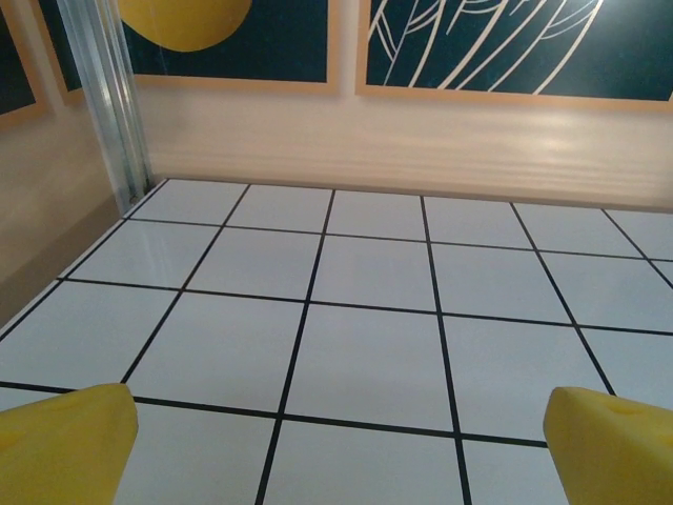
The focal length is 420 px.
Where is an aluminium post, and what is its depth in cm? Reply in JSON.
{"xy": [103, 100], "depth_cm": 44.4}
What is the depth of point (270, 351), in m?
0.276
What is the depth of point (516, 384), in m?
0.259
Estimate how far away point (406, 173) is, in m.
0.488
